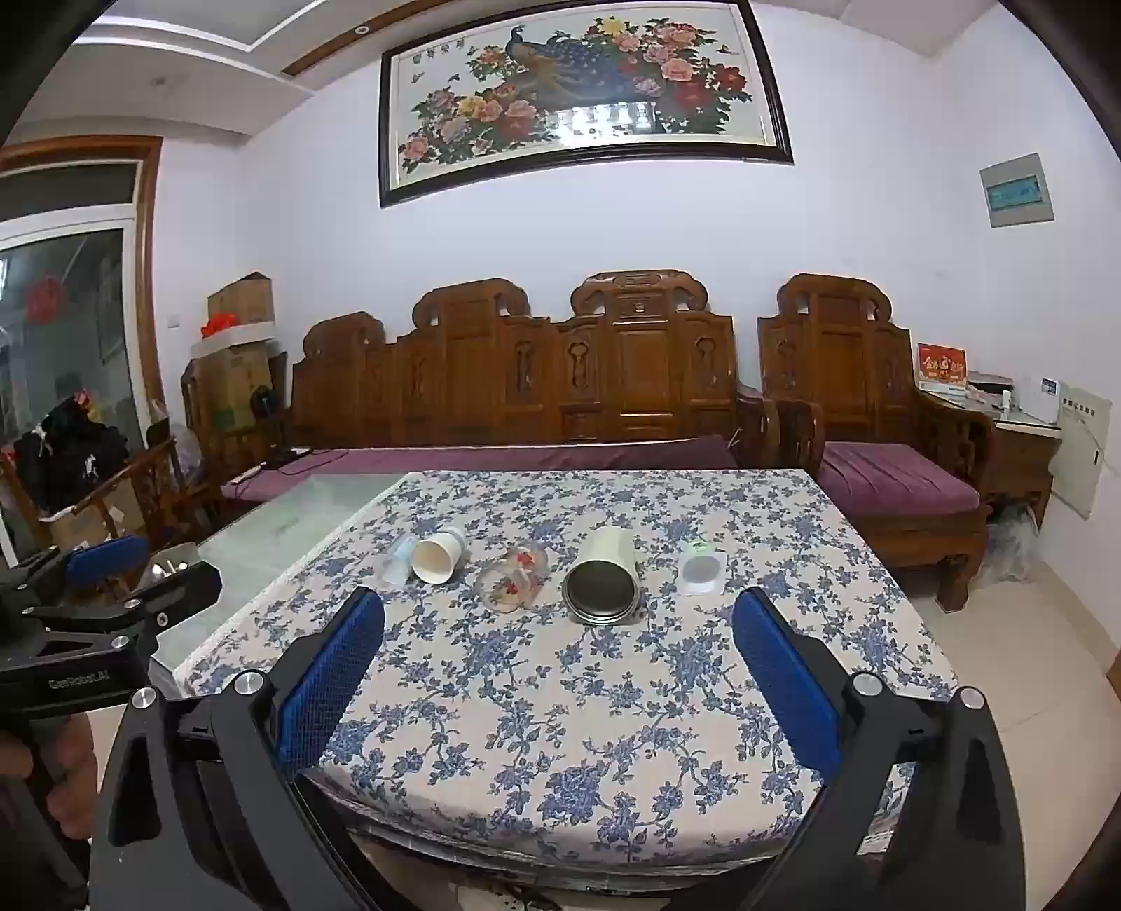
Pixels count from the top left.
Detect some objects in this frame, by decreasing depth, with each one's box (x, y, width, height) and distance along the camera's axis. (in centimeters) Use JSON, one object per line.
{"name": "cardboard box", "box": [207, 272, 68, 52], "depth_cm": 175.2}
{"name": "cardboard box", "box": [193, 342, 80, 90], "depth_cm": 161.8}
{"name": "wooden sofa", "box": [184, 270, 595, 207], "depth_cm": 156.6}
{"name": "purple seat cushion", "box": [222, 435, 516, 67], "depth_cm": 138.7}
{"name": "wooden armchair", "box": [758, 275, 234, 336], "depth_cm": 105.7}
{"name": "purple seat cushion", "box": [818, 442, 162, 75], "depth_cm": 98.9}
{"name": "white paper cup", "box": [411, 526, 56, 58], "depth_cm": 60.4}
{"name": "white plastic cup", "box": [677, 542, 50, 52], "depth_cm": 52.6}
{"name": "clear glass cup", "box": [474, 540, 75, 73], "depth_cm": 51.8}
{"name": "white paper cup", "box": [561, 526, 79, 99], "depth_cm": 50.3}

